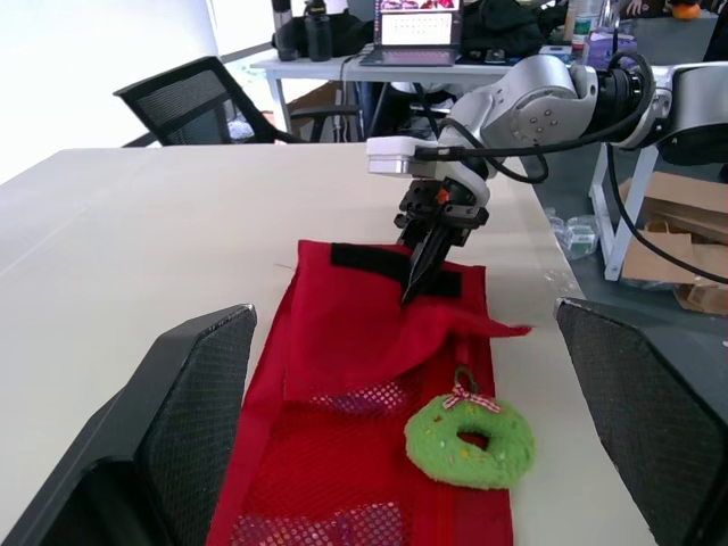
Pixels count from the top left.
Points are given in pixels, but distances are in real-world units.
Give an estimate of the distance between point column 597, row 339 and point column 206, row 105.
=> 1145 millimetres.
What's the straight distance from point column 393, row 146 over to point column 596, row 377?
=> 250 millimetres.
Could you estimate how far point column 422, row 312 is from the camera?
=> 325 millimetres.
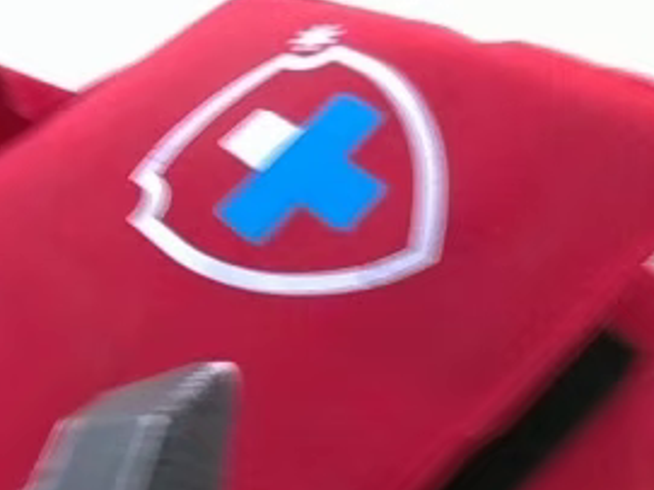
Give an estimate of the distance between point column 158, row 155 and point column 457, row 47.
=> 63 millimetres.
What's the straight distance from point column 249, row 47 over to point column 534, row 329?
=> 100 millimetres.
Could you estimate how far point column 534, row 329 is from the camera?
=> 140 millimetres.
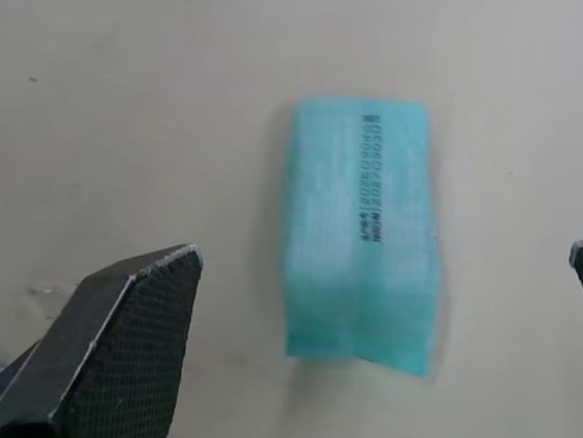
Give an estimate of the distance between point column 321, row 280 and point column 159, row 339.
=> 84 millimetres.
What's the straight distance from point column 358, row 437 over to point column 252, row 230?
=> 69 millimetres.
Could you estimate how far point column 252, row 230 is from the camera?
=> 174 millimetres.
